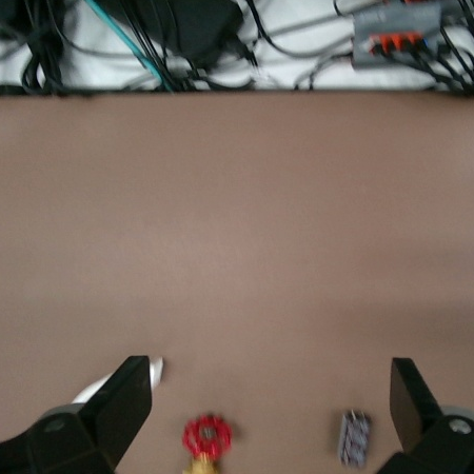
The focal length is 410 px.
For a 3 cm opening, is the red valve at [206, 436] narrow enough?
no
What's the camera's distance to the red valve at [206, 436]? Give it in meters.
The estimated depth of the red valve at [206, 436] from the camera is 0.422 m.
